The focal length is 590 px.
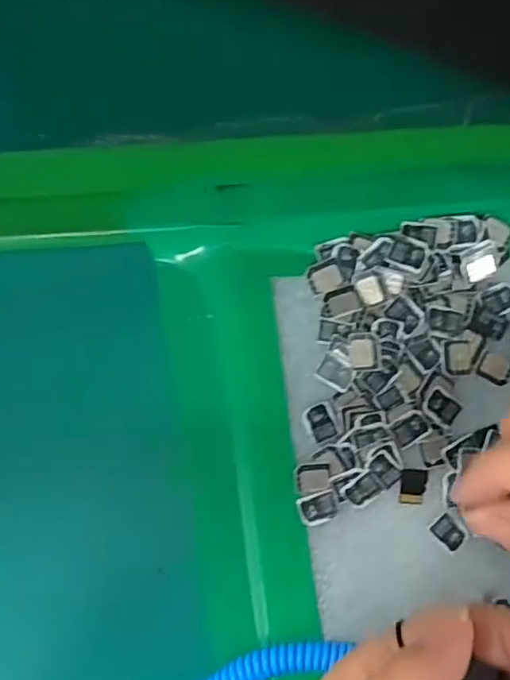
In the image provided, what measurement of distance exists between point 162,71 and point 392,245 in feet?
0.422

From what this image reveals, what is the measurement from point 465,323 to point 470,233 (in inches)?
1.42

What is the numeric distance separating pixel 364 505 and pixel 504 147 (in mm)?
153

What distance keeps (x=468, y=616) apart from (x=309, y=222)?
0.507 feet

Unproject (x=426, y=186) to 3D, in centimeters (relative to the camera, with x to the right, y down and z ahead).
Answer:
(6.9, -6.1, 23.6)

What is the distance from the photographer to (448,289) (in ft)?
0.772

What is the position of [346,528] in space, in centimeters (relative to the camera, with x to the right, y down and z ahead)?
(3.8, 7.6, 23.3)

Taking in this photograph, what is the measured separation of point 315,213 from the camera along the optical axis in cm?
23.9

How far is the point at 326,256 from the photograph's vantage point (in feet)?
0.788

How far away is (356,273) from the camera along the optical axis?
238 mm

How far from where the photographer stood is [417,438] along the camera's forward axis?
23.1 centimetres

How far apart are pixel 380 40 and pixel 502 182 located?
78mm

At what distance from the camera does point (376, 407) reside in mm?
233

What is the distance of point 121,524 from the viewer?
4.102ft

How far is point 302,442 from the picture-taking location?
0.780 feet

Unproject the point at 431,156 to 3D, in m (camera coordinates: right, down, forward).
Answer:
(0.070, -0.072, 0.232)

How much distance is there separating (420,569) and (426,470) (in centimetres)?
4.0

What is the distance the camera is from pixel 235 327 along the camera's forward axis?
24.5 cm
